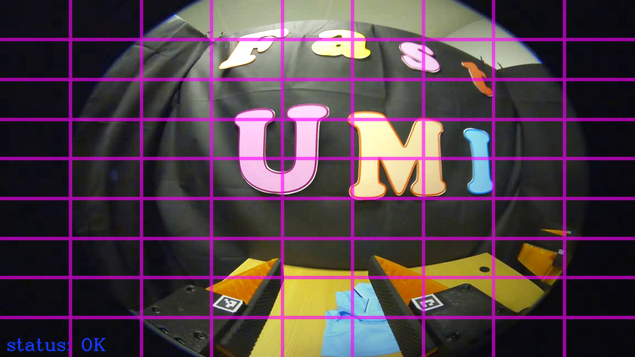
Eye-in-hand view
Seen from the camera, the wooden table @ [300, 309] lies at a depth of 33.7 cm.
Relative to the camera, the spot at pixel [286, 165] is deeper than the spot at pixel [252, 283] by 44.1 cm.
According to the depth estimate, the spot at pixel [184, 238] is 55.9 cm from the camera.
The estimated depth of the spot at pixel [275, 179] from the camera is 52.6 cm.
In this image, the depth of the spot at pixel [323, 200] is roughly 51.5 cm.
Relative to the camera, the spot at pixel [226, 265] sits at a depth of 57.1 cm.
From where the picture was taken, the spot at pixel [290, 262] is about 57.2 cm away.
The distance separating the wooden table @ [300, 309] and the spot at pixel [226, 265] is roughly 40.3 cm.
